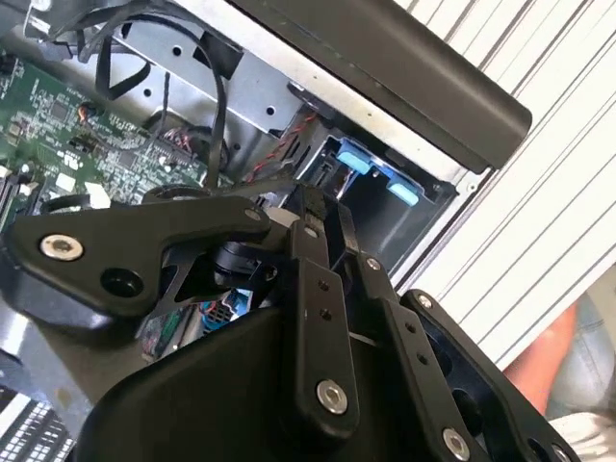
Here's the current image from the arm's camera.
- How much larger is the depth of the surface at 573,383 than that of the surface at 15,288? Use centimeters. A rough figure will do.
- ~61 cm.
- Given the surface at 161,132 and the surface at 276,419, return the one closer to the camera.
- The surface at 276,419.
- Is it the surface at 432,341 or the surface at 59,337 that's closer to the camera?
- The surface at 59,337.
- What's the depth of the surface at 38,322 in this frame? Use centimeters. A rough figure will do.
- ~6 cm.
